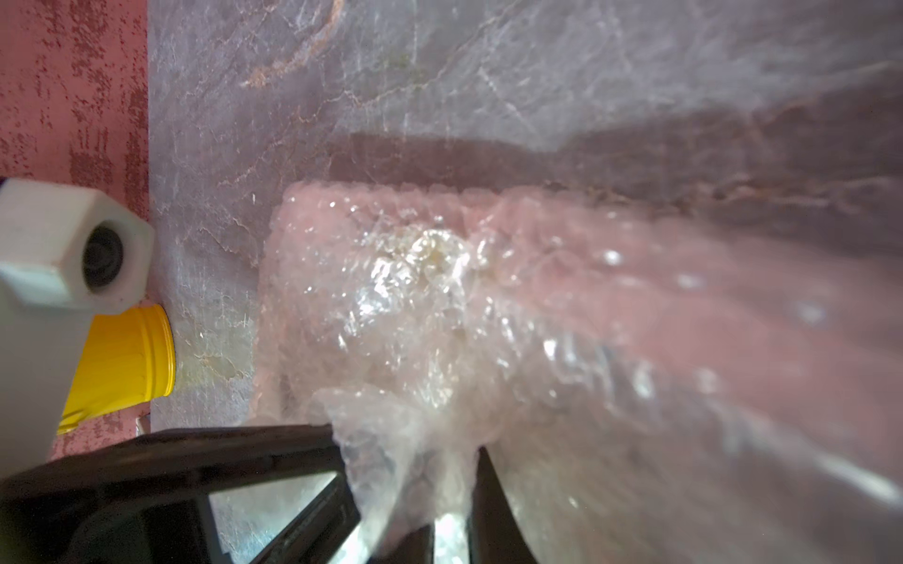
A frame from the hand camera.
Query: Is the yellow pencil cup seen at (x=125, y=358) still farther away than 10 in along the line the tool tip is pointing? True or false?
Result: False.
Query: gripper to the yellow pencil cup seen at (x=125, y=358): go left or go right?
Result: Left.
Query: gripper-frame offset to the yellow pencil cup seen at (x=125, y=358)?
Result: Left by 11.6 in, down by 4.1 in and forward by 6.4 in.
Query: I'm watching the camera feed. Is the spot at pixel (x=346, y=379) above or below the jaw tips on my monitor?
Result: Above.
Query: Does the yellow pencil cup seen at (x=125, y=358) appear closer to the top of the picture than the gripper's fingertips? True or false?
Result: True.
